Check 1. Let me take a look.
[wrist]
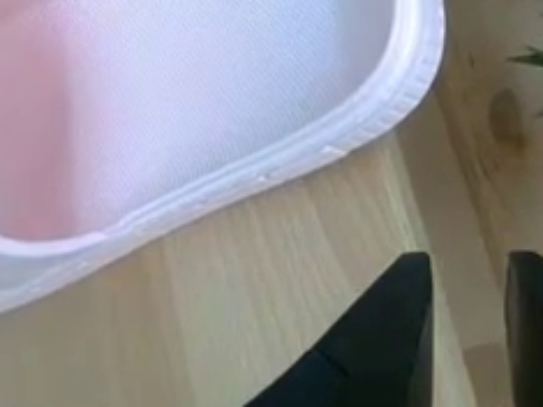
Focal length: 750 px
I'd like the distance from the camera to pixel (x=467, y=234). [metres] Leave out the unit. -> 0.364
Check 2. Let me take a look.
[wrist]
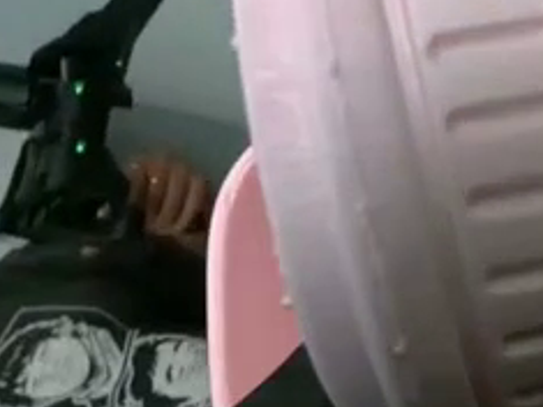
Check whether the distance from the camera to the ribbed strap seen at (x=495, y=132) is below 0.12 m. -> Yes
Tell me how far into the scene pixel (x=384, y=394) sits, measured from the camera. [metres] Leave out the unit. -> 0.062
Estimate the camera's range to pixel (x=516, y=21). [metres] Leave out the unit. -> 0.060
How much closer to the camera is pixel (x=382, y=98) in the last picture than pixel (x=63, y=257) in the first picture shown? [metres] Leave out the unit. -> 0.185
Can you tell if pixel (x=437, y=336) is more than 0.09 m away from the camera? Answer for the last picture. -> No
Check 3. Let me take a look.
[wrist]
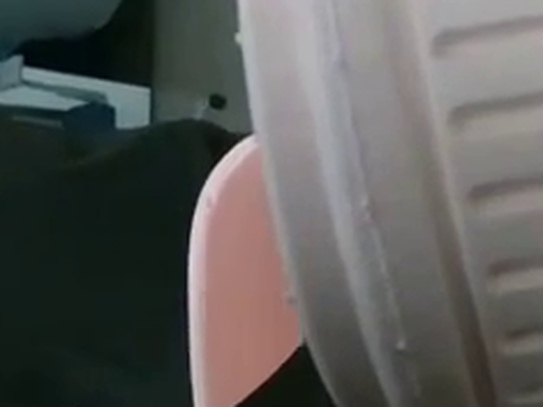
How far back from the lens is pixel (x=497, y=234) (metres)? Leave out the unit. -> 0.061
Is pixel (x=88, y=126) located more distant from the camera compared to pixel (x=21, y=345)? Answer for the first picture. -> No
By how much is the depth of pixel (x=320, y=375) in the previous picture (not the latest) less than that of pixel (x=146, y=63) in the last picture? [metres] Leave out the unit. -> 3.966
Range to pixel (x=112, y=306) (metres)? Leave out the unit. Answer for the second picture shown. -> 0.905
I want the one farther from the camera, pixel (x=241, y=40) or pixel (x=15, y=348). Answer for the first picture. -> pixel (x=15, y=348)
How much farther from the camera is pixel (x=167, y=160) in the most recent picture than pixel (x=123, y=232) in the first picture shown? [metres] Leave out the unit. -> 0.448
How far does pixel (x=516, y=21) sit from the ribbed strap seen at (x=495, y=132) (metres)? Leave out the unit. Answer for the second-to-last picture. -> 0.010
